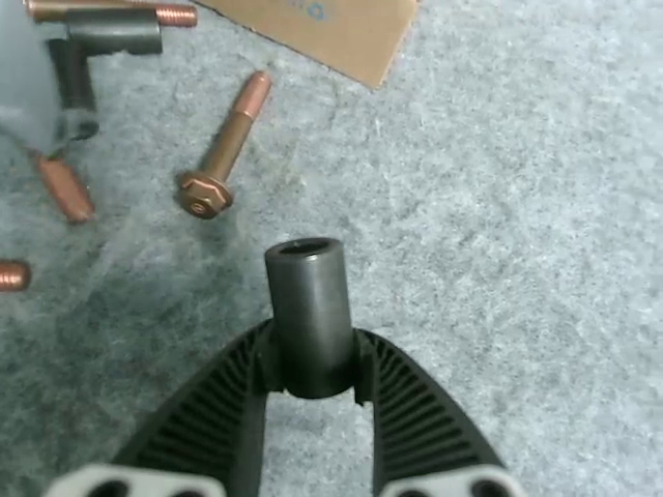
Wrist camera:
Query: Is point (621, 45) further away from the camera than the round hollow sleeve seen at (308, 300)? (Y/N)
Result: Y
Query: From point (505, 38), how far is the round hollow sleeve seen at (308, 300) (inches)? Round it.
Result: 9 inches
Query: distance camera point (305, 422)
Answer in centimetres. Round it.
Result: 16 centimetres
